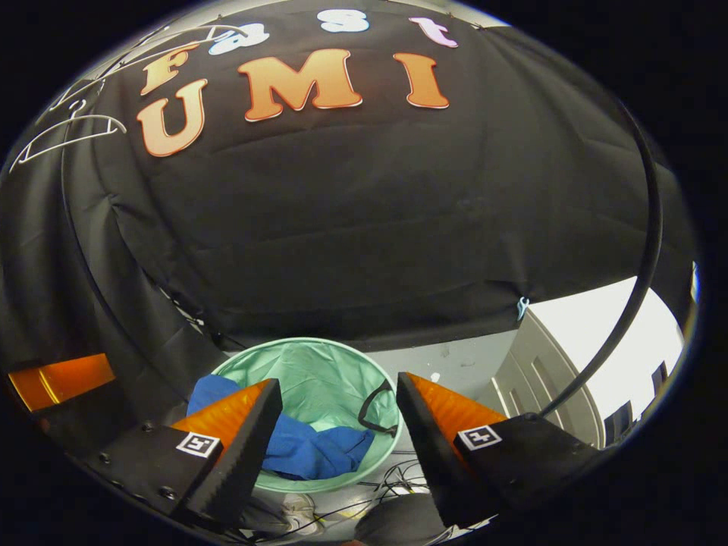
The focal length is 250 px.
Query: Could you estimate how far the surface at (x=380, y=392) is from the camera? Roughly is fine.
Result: 46 centimetres
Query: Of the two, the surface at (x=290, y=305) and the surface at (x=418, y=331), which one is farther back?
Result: the surface at (x=418, y=331)
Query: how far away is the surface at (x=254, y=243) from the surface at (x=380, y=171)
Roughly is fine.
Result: 52 centimetres
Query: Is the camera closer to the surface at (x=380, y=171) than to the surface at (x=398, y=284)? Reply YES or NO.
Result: YES
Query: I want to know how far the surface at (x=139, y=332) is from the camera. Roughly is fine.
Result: 71 centimetres
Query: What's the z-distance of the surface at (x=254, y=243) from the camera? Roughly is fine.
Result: 79 centimetres
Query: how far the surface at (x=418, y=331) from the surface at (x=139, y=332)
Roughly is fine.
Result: 136 centimetres
